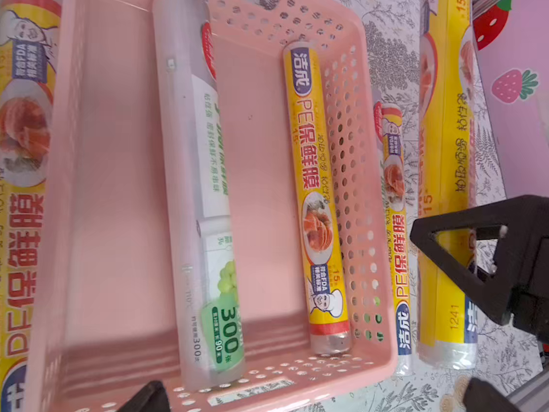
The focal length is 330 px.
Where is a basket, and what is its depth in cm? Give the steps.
Pixel: (104, 334)
Edge pixels: (48, 187), (383, 218)
Size in the image = √((383 − 48)² + (218 − 187)²) = 336 px
Real size ≈ 24.9 cm
Distance = focal length × real size / size in the image = 330 × 24.9 / 336 = 24.5 cm
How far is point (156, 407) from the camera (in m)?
0.08
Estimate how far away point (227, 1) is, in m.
0.31
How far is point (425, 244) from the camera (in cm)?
21.9
